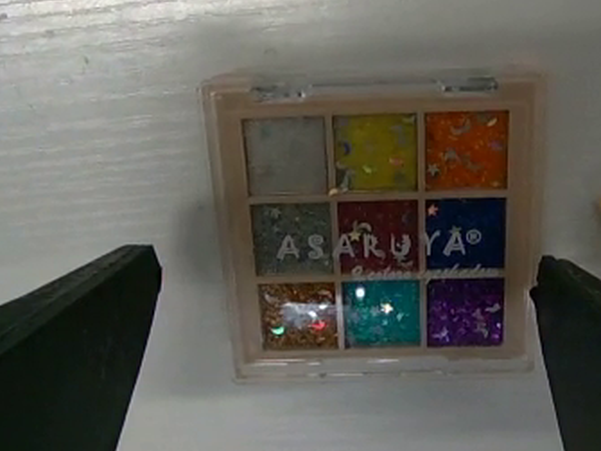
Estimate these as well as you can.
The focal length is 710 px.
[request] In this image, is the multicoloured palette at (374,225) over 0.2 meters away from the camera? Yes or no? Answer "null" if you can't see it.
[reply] no
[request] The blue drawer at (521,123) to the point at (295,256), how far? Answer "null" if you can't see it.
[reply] null
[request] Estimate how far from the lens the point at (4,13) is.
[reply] 0.153 meters
